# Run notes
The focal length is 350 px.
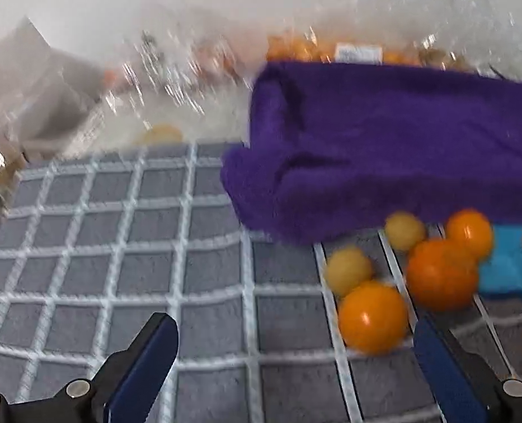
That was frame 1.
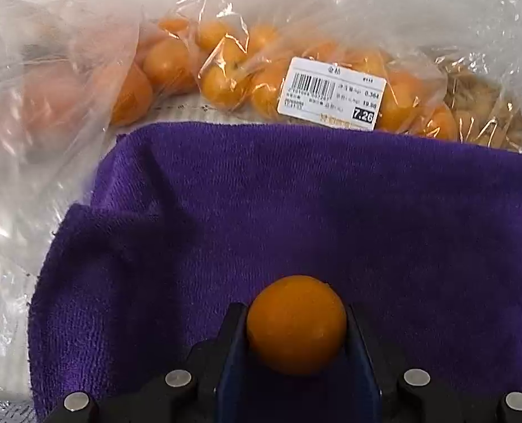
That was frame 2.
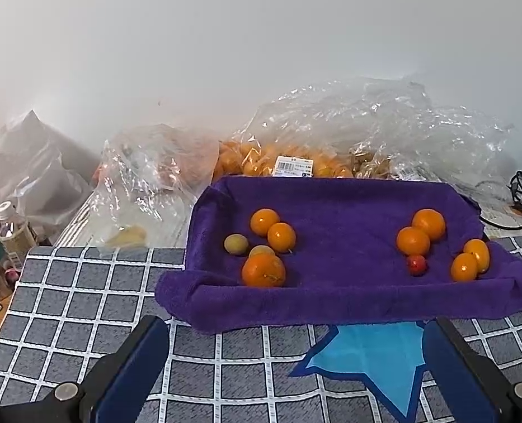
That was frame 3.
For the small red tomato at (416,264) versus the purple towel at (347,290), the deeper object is the small red tomato.
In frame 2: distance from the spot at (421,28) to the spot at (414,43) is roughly 1.4 centimeters
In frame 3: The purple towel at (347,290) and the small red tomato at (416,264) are 10.0 centimeters apart.
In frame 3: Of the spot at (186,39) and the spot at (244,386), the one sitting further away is the spot at (186,39).
